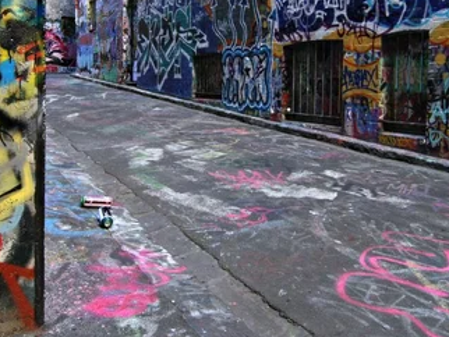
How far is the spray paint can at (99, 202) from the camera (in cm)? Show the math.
Opposite edges: (80, 202), (113, 202)
True size: about 30.6 cm
Size in the image = 113 - 80 = 33 px
Focal length: about 490 px
Distance from the camera = focal length * true size / size in the image = 490 * 30.6 / 33 = 454.4 cm
